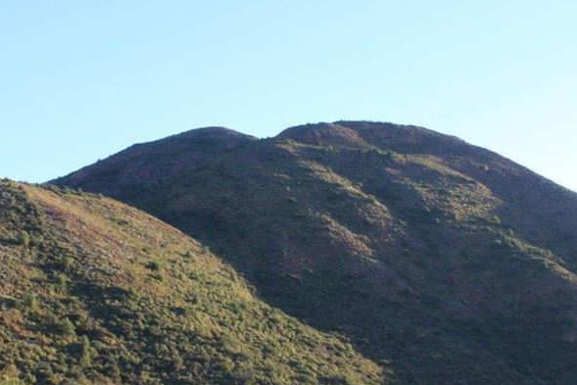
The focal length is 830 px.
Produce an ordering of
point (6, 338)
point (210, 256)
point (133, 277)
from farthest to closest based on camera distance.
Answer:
point (210, 256) > point (133, 277) > point (6, 338)

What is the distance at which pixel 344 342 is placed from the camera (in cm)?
5753

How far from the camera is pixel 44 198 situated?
2647 inches

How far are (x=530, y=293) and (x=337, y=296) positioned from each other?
1615 cm

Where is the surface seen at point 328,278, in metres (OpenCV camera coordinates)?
(3.34, 7.18, 68.49)

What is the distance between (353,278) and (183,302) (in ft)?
58.4

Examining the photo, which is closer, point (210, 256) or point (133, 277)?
point (133, 277)

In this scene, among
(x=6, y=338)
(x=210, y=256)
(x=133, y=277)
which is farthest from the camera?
(x=210, y=256)

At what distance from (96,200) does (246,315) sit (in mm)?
24404

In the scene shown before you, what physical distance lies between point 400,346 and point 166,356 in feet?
62.0

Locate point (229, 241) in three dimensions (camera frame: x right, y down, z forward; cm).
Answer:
(-533, 451, 7567)

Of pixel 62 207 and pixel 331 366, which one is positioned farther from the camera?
pixel 62 207

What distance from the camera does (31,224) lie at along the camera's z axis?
60.7 m

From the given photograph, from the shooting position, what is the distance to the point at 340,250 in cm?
7247

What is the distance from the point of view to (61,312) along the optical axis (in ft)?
163

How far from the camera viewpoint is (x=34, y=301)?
49.7m

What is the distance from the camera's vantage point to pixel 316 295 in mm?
65109

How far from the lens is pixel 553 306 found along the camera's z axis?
65104 millimetres

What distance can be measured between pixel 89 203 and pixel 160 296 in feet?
68.0

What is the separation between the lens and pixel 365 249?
7364 centimetres

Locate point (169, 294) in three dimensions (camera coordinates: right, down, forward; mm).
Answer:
(-8076, 6981, 56572)

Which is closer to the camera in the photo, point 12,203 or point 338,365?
point 338,365

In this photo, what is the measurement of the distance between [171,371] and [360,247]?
30249 millimetres
